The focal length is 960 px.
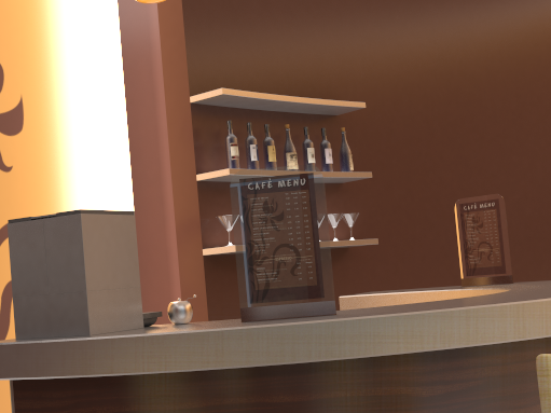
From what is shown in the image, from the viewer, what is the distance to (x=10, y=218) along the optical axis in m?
5.14

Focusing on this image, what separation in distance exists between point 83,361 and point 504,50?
18.3 ft

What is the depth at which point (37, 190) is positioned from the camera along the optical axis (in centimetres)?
534

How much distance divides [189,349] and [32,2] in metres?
3.70

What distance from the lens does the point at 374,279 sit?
6.38 m

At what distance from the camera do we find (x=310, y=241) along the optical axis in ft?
8.59

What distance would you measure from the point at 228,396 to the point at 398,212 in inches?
171

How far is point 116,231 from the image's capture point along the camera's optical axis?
105 inches

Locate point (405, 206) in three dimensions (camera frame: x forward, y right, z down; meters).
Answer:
(6.63, 0.88, 0.00)

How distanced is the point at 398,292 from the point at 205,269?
4.20 ft

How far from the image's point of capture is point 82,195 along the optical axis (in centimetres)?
566

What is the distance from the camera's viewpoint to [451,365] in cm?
247

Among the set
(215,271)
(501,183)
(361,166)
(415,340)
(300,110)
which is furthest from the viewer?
(501,183)

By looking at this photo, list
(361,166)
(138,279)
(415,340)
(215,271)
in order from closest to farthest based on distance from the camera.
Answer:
(415,340) < (138,279) < (215,271) < (361,166)

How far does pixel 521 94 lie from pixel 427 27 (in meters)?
0.94

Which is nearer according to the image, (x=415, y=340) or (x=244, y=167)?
(x=415, y=340)

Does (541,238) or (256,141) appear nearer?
(256,141)

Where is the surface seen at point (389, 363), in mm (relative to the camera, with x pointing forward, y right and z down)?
(2424, 286, 396)

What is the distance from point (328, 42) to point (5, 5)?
2.13 metres

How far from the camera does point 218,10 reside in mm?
5685

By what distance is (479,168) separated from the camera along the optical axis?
23.1 feet

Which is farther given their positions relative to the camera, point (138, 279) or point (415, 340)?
point (138, 279)

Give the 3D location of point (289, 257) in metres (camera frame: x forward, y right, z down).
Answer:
(2.61, 0.04, 0.14)
